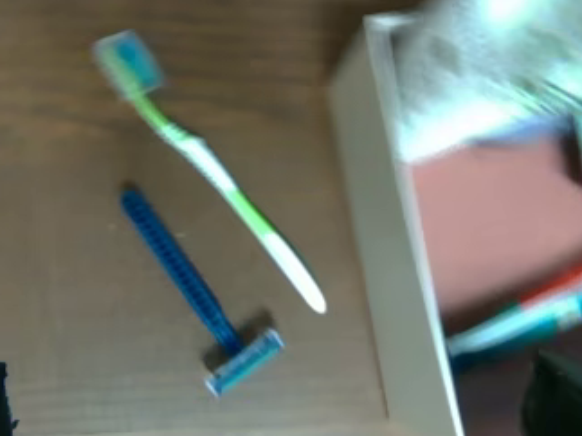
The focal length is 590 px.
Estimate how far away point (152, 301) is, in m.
0.31
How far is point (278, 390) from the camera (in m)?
0.31
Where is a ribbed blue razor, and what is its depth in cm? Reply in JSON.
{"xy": [247, 357], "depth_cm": 31.0}
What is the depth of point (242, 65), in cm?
34.5
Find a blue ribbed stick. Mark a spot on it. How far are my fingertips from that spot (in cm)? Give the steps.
Where the fingertips would meet: at (249, 389), depth ≈ 9.5 cm
Blue ribbed stick: at (181, 269), depth ≈ 31.3 cm
Ahead = object depth - fingertip depth = 31.3 - 9.5 = 21.8 cm
Right of the fingertips ≈ -3.9 cm
Down from the fingertips ≈ 1.3 cm
Straight-line distance = √(ahead² + right² + down²) = √(21.8² + (-3.9)² + 1.3²) = 22.2 cm
